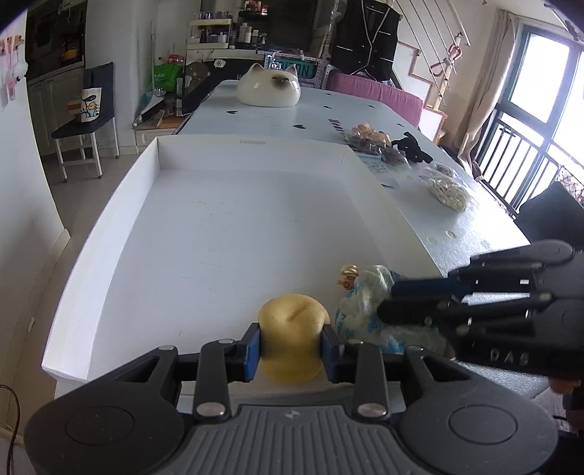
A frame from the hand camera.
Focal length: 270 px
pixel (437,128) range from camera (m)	1.978
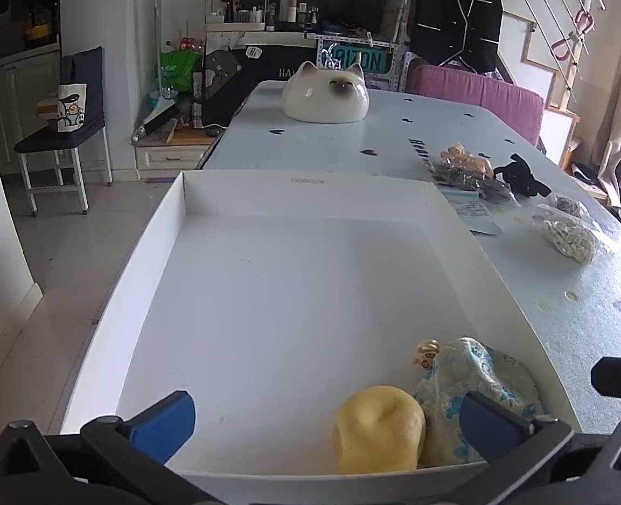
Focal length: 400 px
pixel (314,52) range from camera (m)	1.943
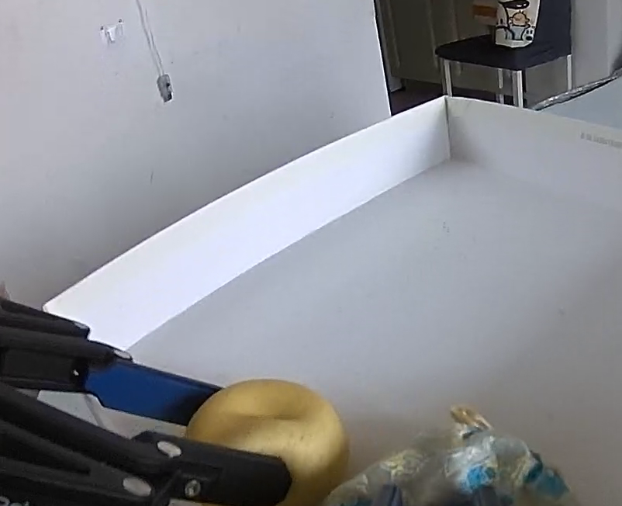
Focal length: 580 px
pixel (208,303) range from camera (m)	0.342
